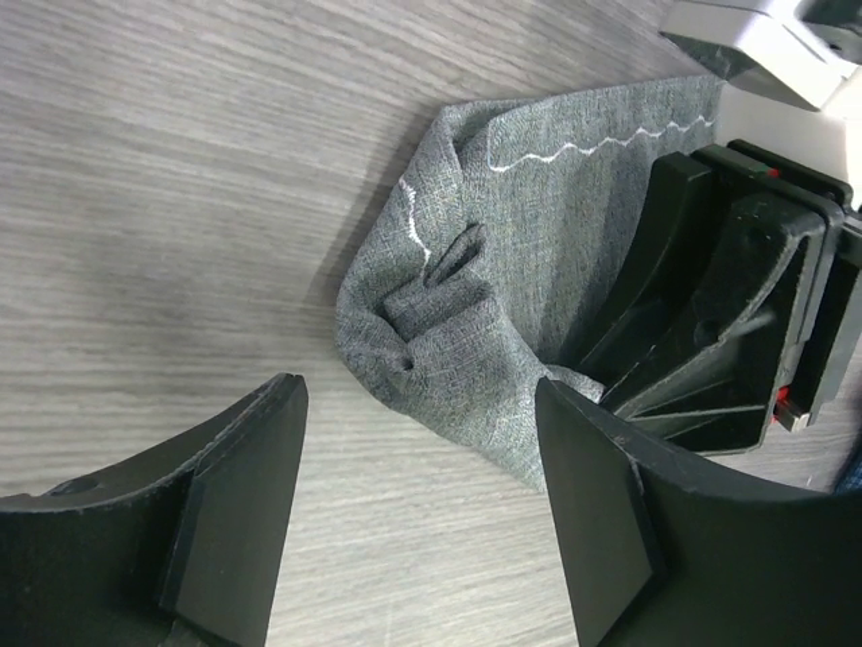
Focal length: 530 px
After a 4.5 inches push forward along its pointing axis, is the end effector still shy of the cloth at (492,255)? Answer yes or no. no
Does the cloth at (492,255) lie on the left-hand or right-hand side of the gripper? right
